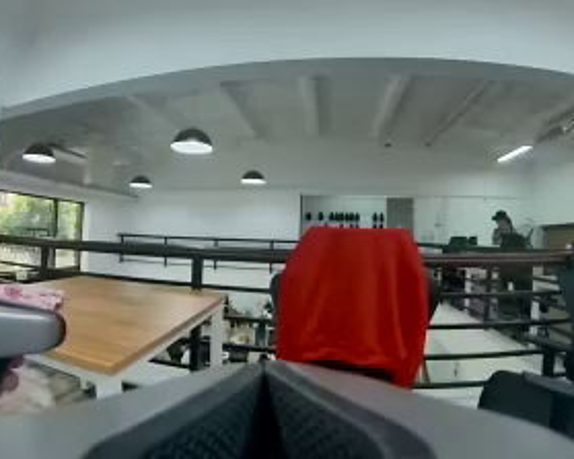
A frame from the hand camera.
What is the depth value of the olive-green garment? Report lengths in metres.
Can't see any olive-green garment.
